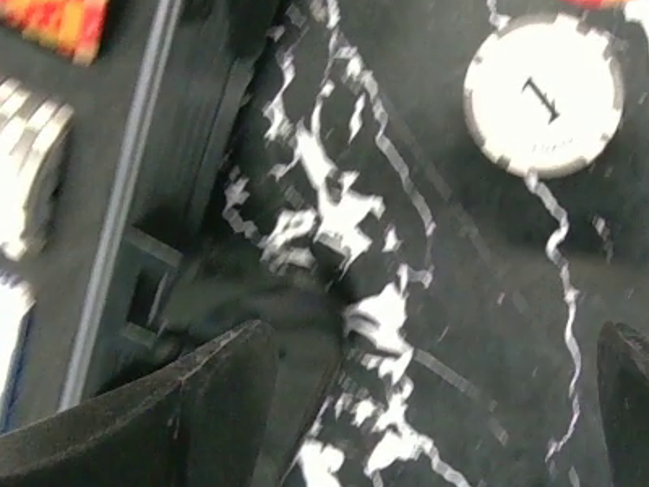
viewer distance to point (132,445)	0.093 meters
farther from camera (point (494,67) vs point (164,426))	Point (494,67)
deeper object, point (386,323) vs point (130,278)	Point (386,323)
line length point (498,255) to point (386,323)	0.044 meters
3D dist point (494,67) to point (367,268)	0.072 meters
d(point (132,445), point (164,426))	0.009 meters
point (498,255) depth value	0.196 meters
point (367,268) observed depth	0.216 meters
